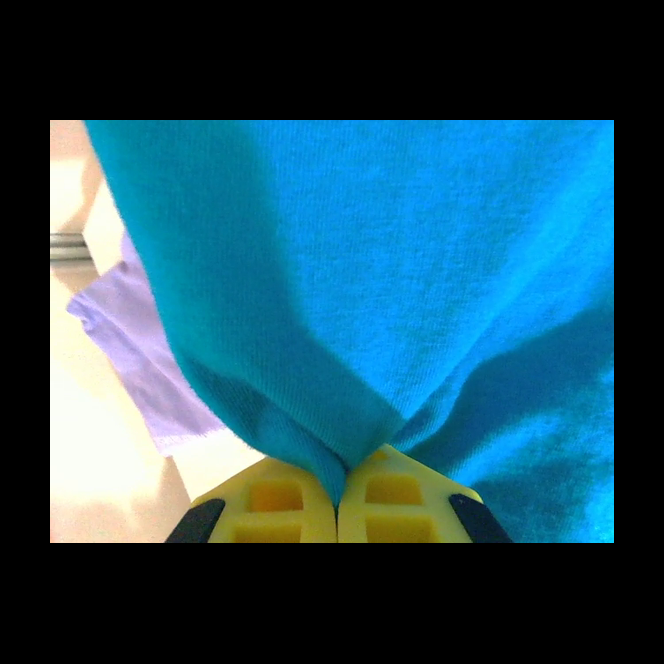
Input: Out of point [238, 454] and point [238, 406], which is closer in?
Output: point [238, 406]
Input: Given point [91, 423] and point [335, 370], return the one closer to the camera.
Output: point [335, 370]
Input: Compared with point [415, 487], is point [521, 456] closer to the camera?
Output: nope
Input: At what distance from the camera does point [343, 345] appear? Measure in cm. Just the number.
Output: 7.3
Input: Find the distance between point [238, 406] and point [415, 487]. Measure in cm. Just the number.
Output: 3.9
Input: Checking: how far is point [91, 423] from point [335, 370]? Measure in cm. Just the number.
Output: 47.8
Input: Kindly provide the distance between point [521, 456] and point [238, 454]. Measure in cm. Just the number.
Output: 27.0
